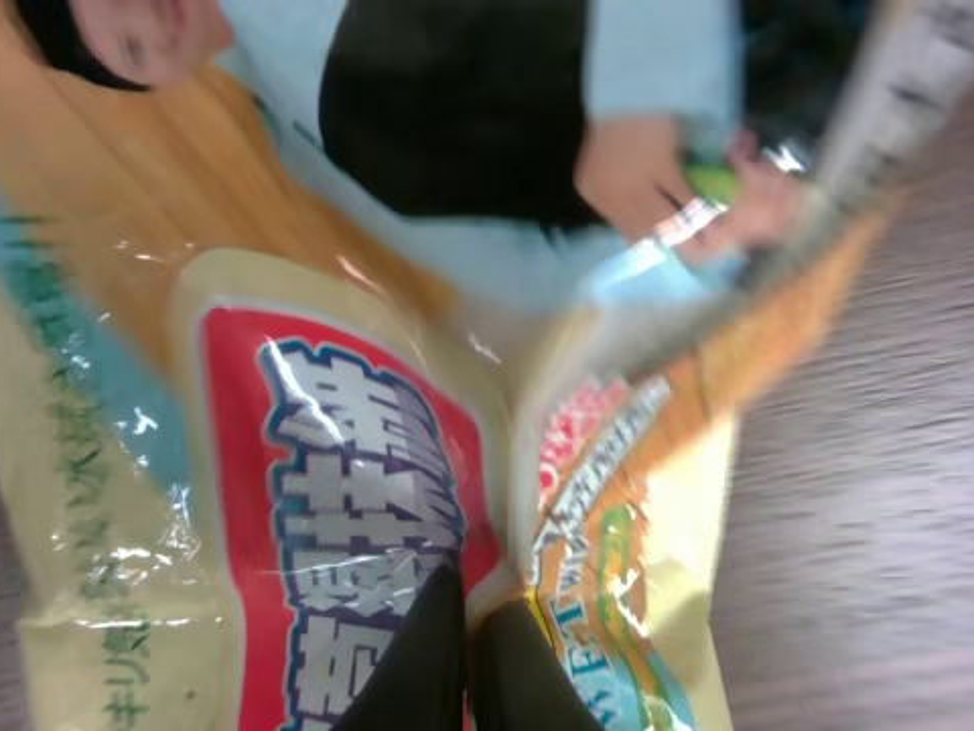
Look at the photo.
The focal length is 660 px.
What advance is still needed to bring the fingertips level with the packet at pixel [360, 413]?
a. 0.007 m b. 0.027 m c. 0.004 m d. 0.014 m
b

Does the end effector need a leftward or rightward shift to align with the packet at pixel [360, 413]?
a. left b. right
a

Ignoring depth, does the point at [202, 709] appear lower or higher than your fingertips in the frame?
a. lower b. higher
a

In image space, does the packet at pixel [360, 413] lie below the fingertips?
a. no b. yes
a

